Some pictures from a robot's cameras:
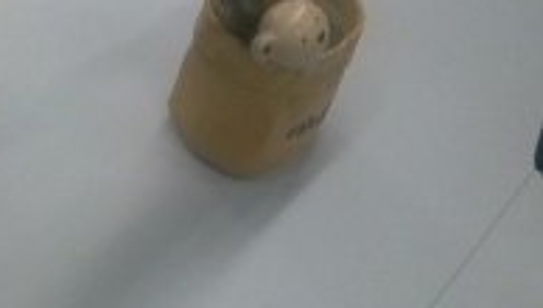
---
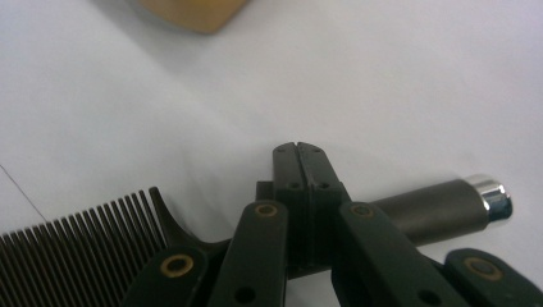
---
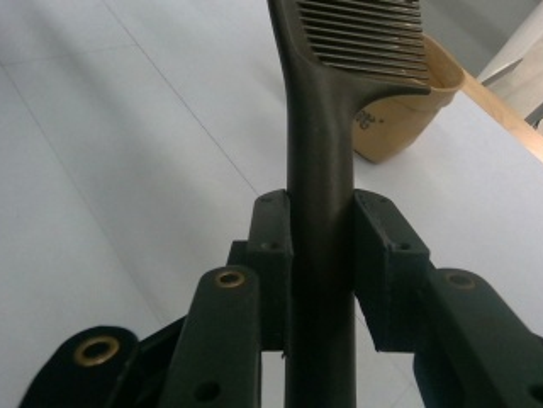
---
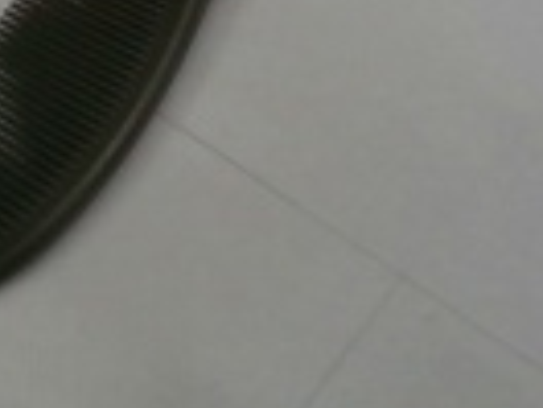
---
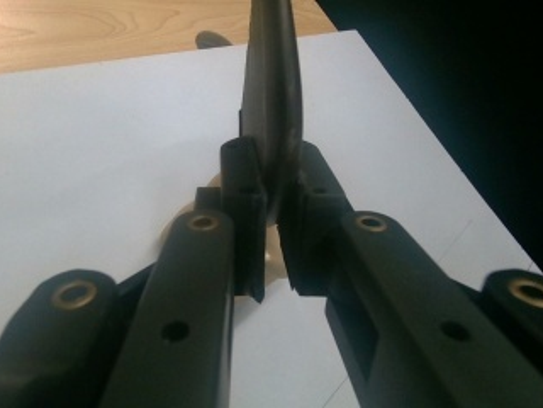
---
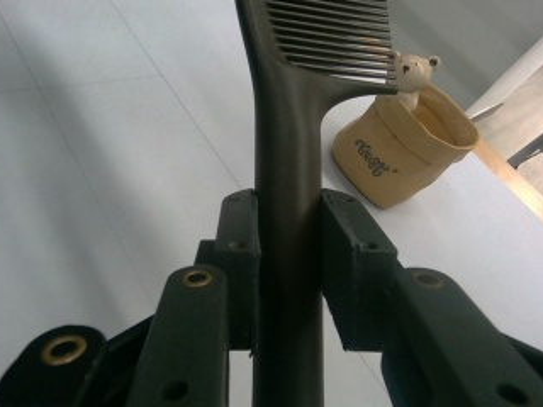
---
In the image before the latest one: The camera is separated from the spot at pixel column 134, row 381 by 0.043 m.
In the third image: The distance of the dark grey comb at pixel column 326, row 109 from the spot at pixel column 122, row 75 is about 0.230 m.
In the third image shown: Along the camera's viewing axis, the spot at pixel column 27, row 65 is 0.251 m out.
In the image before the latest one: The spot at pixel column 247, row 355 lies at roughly 0.238 m from the camera.
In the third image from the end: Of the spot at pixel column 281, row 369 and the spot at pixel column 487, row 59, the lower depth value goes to the spot at pixel column 281, row 369.
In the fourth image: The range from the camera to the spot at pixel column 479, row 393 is 0.189 m.
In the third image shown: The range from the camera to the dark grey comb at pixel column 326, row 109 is 0.088 m.
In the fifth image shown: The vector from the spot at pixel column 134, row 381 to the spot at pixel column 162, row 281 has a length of 0.019 m.
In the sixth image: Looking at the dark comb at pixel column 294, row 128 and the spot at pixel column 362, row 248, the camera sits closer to the spot at pixel column 362, row 248.
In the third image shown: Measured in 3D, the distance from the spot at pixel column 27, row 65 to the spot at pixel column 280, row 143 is 0.178 m.
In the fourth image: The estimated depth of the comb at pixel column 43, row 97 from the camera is 0.213 m.
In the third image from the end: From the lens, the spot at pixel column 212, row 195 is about 0.206 m away.
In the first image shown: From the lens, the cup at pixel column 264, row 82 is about 0.254 m away.
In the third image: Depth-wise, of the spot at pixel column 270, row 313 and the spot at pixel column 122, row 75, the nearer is the spot at pixel column 270, row 313.
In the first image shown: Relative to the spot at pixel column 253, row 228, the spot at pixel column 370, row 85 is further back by 0.080 m.
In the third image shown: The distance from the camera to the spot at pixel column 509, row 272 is 0.268 m.
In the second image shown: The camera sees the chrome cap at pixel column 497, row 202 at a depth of 0.099 m.
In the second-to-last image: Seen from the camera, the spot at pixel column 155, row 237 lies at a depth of 0.238 m.
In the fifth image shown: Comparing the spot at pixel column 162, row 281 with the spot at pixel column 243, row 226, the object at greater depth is the spot at pixel column 243, row 226.
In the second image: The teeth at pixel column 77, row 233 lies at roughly 0.111 m from the camera.
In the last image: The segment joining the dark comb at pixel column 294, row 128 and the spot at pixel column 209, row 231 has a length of 0.151 m.
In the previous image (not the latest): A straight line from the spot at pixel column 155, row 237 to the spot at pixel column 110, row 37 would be 0.198 m long.
